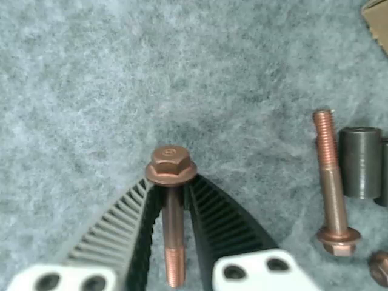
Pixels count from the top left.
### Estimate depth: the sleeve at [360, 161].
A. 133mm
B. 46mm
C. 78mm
A

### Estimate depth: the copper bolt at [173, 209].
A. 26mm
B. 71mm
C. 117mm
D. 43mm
C

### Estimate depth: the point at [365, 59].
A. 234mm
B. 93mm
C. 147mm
C

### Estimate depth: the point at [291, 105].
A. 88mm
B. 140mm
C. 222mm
B

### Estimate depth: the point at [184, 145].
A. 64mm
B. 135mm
B

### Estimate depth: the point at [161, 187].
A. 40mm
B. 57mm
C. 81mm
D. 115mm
D

